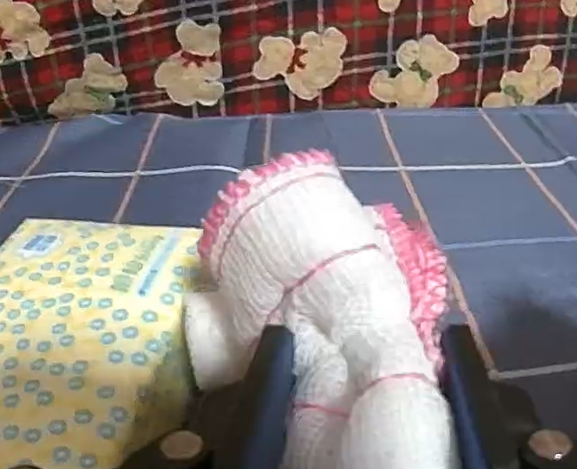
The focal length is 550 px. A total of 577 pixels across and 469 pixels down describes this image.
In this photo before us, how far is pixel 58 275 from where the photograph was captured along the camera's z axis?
7.04 inches

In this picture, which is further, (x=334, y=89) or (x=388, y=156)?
(x=334, y=89)

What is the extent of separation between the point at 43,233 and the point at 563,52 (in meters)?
0.436

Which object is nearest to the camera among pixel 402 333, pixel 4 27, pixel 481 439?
pixel 481 439

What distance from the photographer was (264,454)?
86 mm

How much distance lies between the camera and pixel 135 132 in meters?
0.405

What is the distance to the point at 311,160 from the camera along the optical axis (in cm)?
13.5

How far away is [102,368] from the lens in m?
0.144

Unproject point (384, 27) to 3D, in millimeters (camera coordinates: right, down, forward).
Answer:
(74, -167, 411)

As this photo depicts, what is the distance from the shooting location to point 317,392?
107mm

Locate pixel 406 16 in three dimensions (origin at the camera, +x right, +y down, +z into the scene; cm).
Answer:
(9.2, -17.6, 40.6)

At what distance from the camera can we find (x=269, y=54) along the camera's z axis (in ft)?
1.383

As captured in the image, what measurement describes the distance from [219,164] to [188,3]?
0.133 metres

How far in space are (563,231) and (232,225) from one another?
0.751 feet

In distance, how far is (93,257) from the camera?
18.7 centimetres

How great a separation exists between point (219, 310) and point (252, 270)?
0.066 feet

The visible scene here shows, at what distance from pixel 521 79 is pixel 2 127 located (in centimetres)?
46.5

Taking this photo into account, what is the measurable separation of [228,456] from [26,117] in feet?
1.428

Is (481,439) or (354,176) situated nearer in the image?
(481,439)

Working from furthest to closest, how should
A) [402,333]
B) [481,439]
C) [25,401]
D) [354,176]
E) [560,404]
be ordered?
[354,176]
[560,404]
[25,401]
[402,333]
[481,439]

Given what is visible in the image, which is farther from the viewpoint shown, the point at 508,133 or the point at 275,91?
the point at 275,91

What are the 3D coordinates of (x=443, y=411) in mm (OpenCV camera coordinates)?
(27, 32, 90)

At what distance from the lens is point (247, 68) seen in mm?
427
